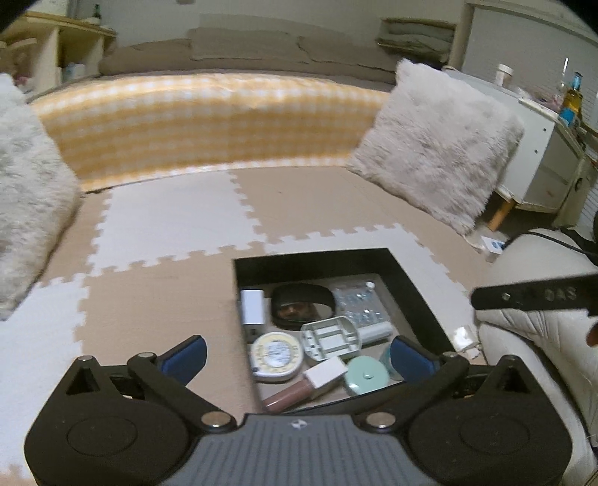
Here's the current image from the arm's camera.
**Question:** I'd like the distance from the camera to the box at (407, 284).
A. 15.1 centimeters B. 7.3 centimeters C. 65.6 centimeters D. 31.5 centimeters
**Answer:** D

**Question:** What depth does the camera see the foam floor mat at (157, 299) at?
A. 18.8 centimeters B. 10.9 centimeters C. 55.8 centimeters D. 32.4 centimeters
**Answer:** D

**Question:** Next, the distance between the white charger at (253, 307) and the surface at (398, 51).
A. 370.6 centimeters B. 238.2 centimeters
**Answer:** B

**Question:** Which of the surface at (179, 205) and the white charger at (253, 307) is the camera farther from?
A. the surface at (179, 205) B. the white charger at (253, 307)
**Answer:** A

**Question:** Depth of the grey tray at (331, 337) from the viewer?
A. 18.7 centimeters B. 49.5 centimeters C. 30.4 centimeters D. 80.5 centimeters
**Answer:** C

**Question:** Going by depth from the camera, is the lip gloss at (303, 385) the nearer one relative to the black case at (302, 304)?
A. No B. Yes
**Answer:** B

